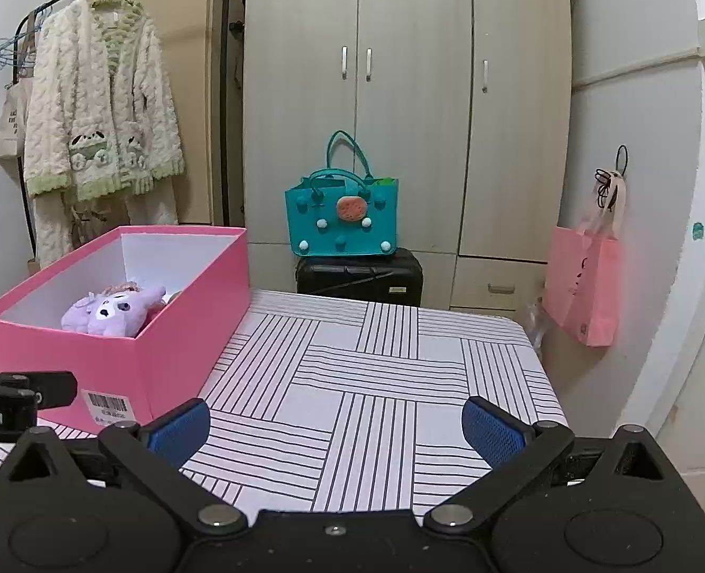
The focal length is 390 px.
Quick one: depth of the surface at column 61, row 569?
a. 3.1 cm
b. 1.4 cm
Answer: a.
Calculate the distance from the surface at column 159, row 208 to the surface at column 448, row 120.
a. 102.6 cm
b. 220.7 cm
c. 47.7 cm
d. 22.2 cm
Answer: a.
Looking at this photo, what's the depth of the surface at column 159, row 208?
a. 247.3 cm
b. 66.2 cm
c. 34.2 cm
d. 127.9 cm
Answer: d.
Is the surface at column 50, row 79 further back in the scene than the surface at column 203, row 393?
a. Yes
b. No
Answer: a.
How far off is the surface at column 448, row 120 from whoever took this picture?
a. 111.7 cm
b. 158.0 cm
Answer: a.
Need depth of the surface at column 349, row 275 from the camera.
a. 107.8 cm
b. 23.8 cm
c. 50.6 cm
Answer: a.
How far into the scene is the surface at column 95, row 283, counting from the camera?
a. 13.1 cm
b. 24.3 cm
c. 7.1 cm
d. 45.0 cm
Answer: d.
